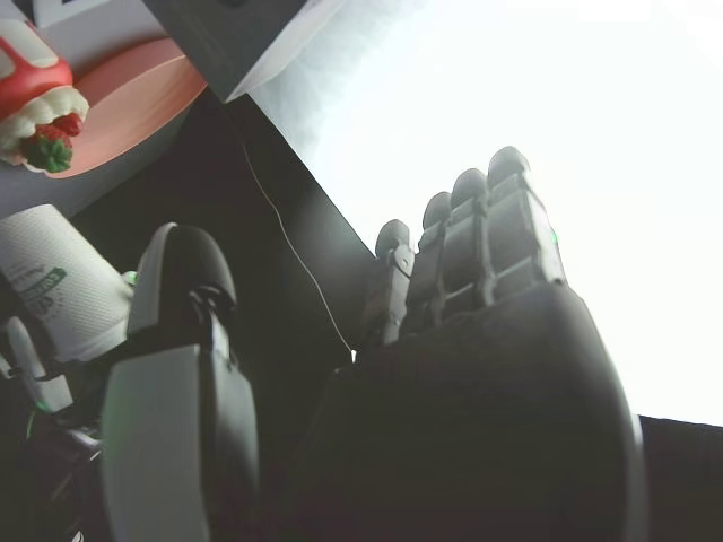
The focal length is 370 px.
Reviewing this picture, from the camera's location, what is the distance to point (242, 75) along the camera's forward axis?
0.15 m
